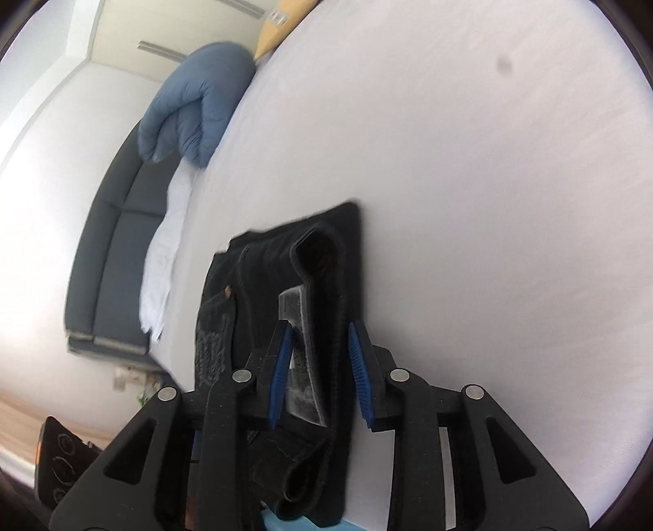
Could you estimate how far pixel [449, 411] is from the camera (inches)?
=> 2.5 in
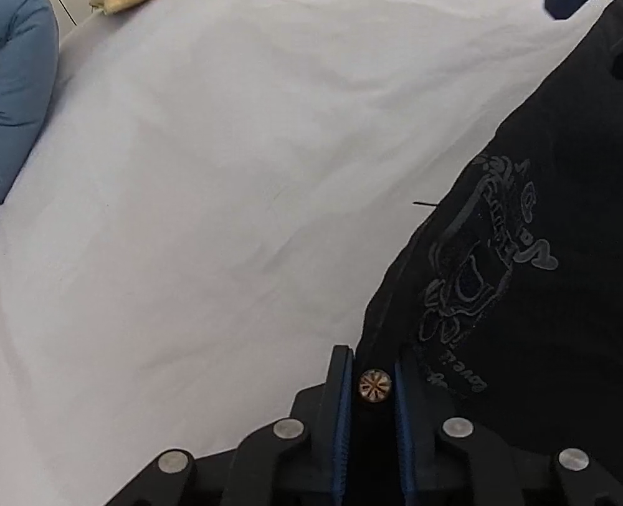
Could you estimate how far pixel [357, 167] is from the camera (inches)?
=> 8.6 in
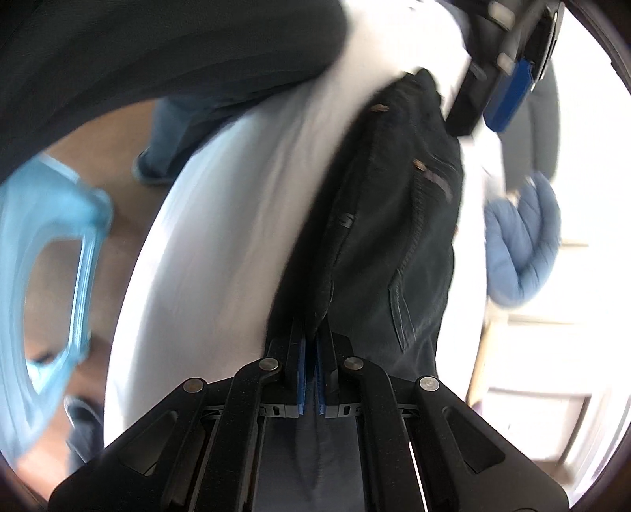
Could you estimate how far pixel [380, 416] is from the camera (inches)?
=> 2.4 in
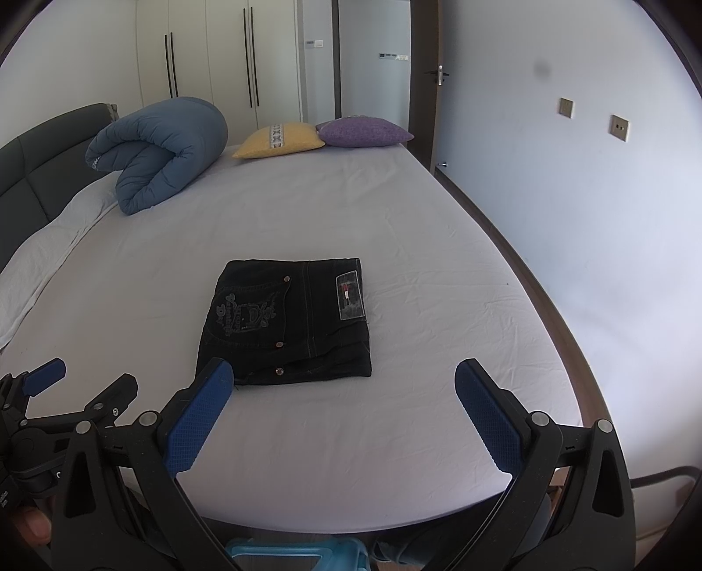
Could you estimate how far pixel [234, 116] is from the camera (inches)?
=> 78.0 in
